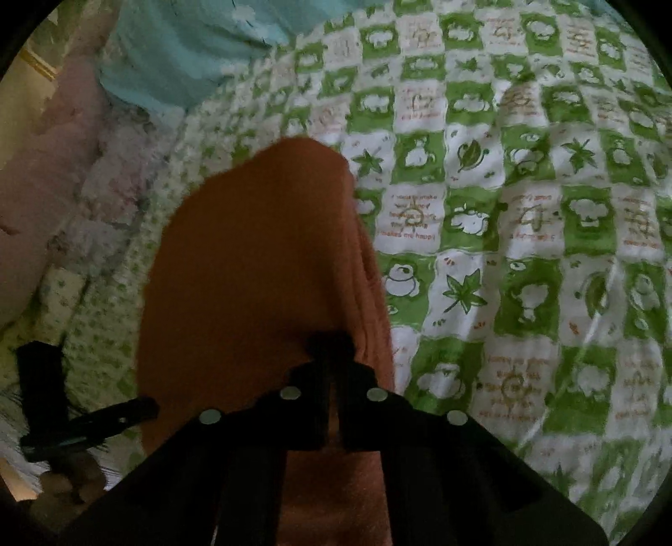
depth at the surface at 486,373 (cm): 10.7
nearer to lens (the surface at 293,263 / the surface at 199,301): surface at 293,263
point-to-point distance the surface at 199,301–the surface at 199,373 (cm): 4.8
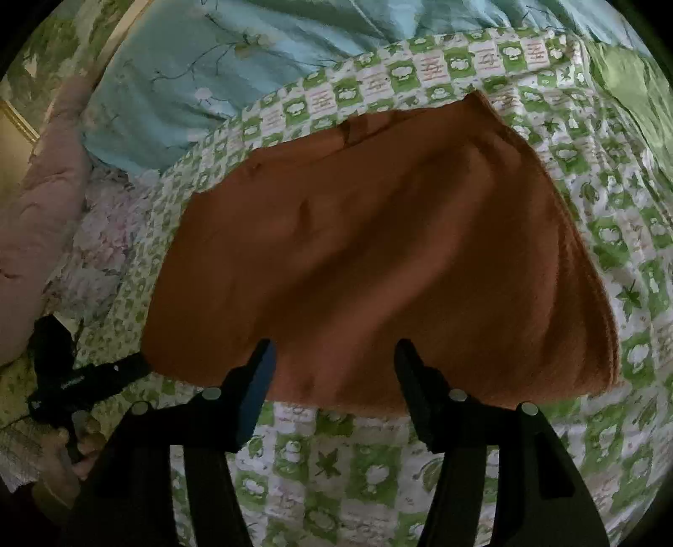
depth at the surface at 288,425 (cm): 19.4
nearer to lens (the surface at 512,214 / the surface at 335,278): surface at 512,214
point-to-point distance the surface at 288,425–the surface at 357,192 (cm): 22.8
